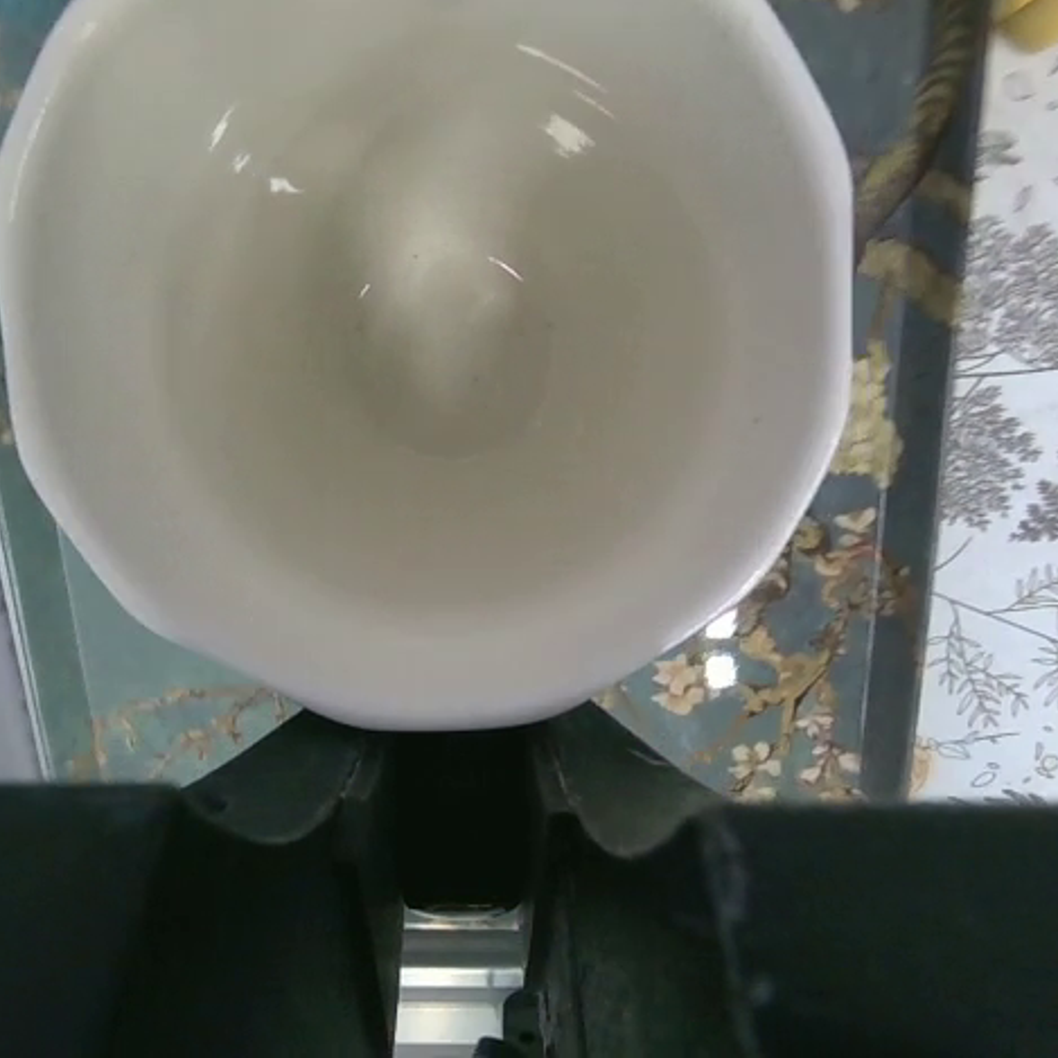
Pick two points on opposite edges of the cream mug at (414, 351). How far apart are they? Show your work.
Physical size: about 7.9 cm
Edges: (5, 351), (849, 351)
Size in the image = 849 - 5 = 844 px
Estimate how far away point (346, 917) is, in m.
0.069
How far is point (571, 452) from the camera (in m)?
0.106
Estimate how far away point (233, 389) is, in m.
0.100
